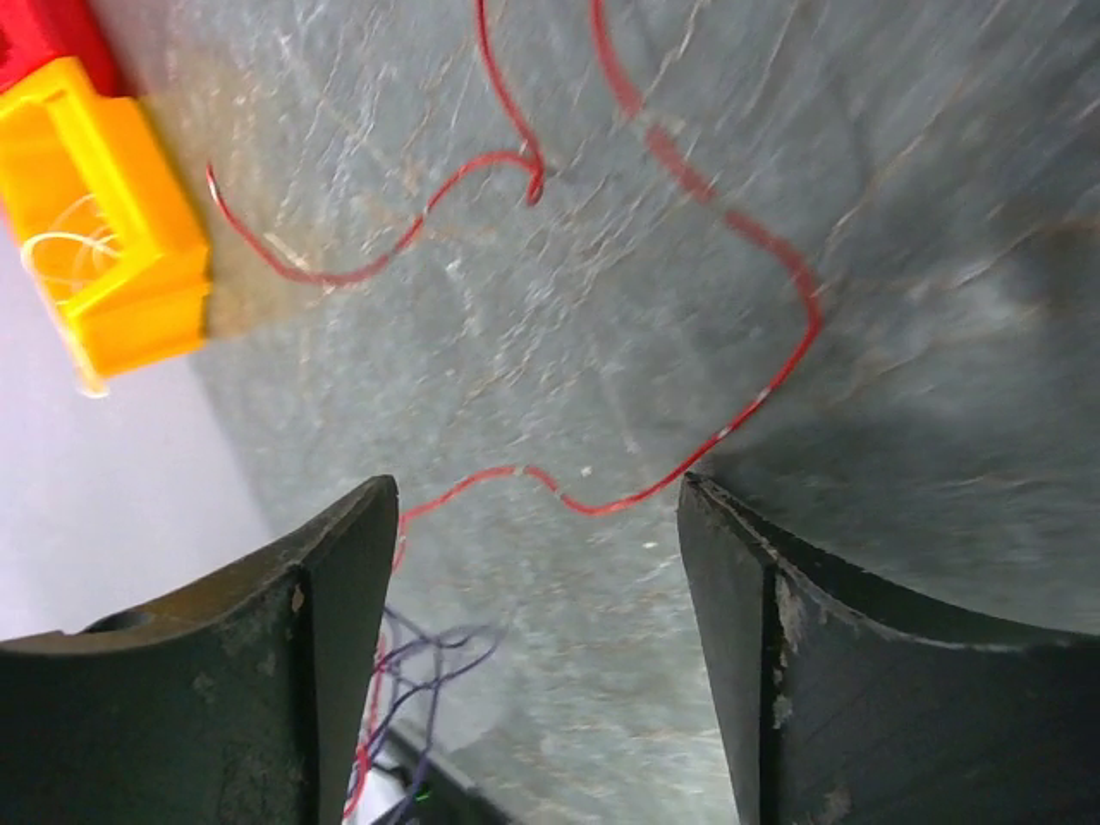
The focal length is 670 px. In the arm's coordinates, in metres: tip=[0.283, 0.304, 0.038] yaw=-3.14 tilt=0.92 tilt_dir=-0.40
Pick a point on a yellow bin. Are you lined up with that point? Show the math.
Yellow bin: pixel (121, 310)
Spot straight below the gripper: (625, 448)
Offset right in the picture ≈ -0.329 m
Offset up in the picture ≈ -0.055 m (measured parallel to the ground, though from here the point appears above the landing spot)
Picture right, in the arm's axes = (cos(yaw), sin(yaw)) = (cos(-3.14), sin(-3.14)) = (-1.000, -0.002)
Picture up, in the arm's axes = (-sin(yaw), cos(yaw)) = (0.002, -1.000)
Move = offset right * picture right + offset up * picture up = -0.329 * (-1.000, -0.002) + (-0.055) * (0.002, -1.000) = (0.329, 0.056) m
New position = tip + move = (0.283, 0.304) + (0.329, 0.056) = (0.612, 0.360) m
Distance to move = sqrt(0.329^2 + 0.056^2) = 0.334 m
Lined up (within 0.02 m)? 0.334 >= 0.02, so no
